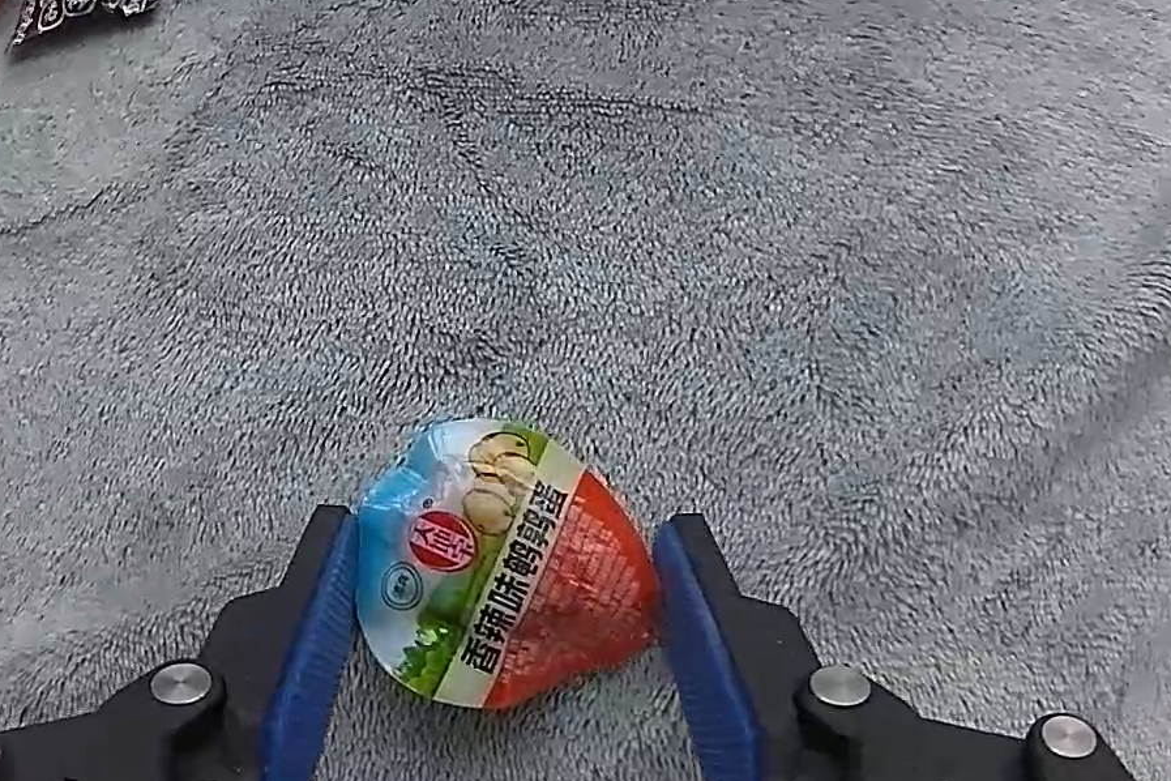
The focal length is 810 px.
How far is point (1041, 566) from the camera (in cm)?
11.1
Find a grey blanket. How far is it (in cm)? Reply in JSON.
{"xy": [885, 157], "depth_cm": 14.2}
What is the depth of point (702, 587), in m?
0.093
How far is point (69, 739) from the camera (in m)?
0.065
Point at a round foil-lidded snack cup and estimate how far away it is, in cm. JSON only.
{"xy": [503, 563], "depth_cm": 10.8}
